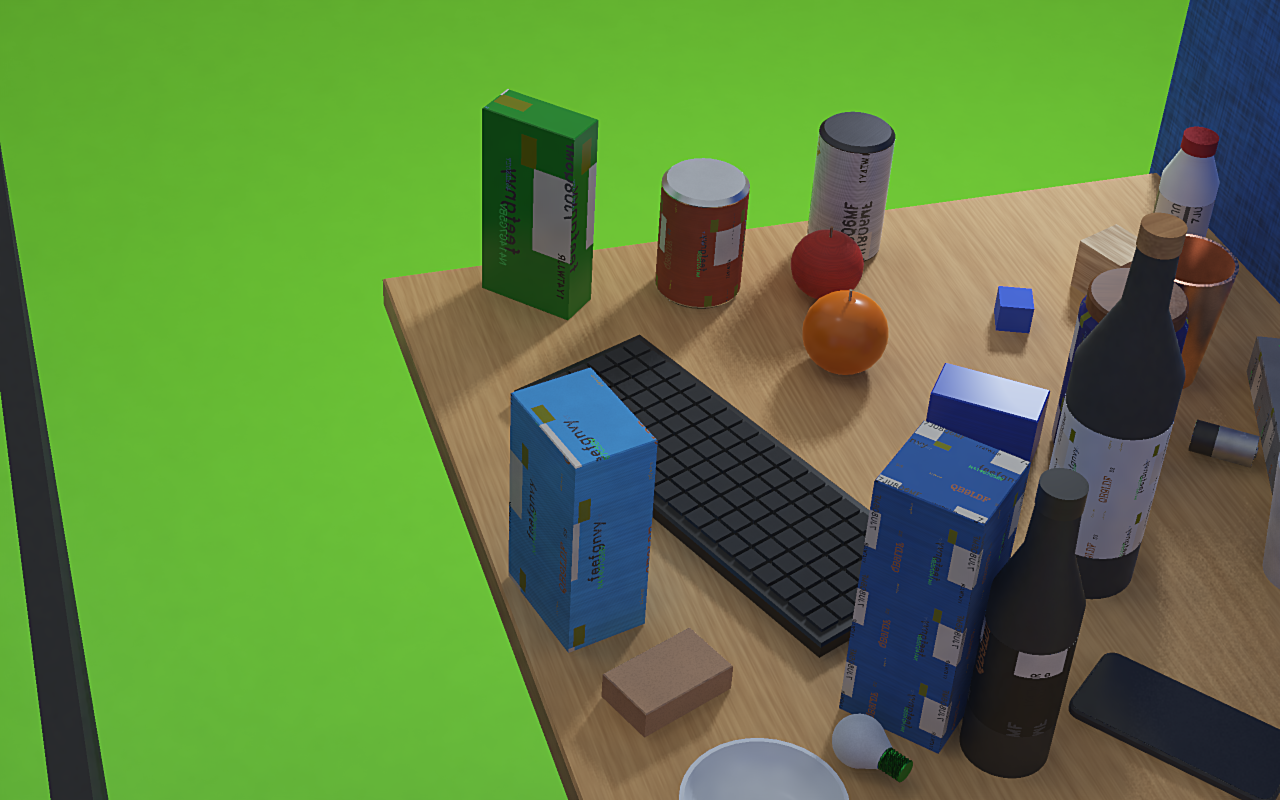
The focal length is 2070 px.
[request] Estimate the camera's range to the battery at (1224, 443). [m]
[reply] From the lens, the battery at (1224, 443) is about 1.6 m away.
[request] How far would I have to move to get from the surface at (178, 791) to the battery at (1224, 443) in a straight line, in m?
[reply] The vector from the surface at (178, 791) to the battery at (1224, 443) has a length of 1.3 m.
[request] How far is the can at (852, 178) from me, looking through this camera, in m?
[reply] By my estimate, the can at (852, 178) is 1.8 m from the camera.
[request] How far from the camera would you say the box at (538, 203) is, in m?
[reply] The box at (538, 203) sits 1.7 m from the camera.
